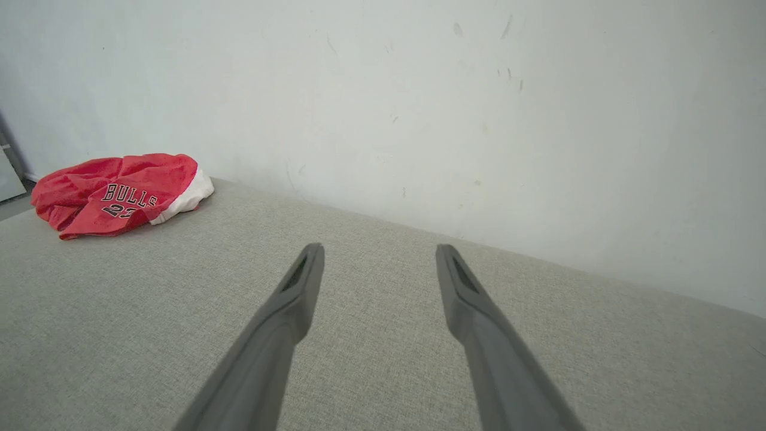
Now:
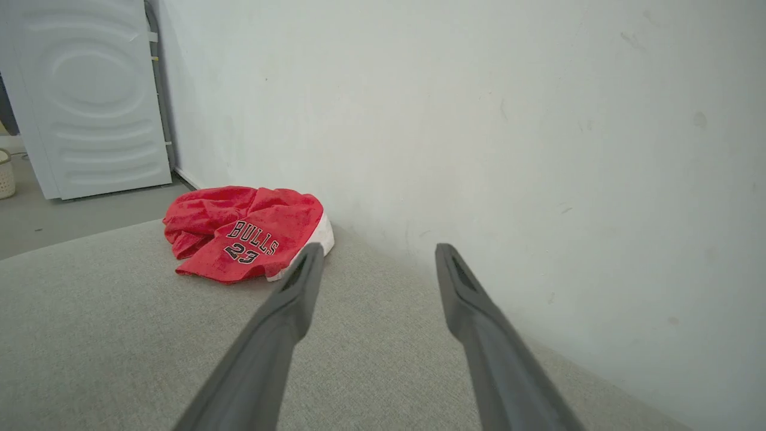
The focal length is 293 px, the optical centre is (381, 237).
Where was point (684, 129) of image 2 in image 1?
[448, 37]
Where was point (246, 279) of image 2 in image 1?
[130, 228]
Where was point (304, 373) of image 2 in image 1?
[198, 270]
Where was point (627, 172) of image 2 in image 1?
[423, 79]
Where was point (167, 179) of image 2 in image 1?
[20, 189]
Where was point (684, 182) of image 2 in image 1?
[457, 78]
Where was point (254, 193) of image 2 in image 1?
[120, 161]
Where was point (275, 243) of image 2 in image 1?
[153, 198]
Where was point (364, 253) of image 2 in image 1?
[244, 192]
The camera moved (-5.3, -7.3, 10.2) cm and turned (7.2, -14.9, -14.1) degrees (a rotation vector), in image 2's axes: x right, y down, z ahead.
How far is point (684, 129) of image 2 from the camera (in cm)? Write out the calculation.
In image 1: (448, 37)
Lens distortion: too large to triangulate
Depth ≈ 27.3 cm
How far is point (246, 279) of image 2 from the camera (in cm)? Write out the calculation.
In image 1: (130, 228)
Lens distortion: small
With the camera's turn undone = (130, 228) rotated by (-7.2, 14.9, 14.1) degrees = (244, 220)
Shift in y = 220 - 279 = -59 px
Pixels from centre = 220 - 237 = -17 px
Depth = (focal length × move down - pixels from centre × move ahead) / shift = (293 × (-7.3) - (-17) × 10.2) / (-59) = (-2138.9 - (-173.4)) / (-59) = -1965.5 / (-59) = 33.3 cm
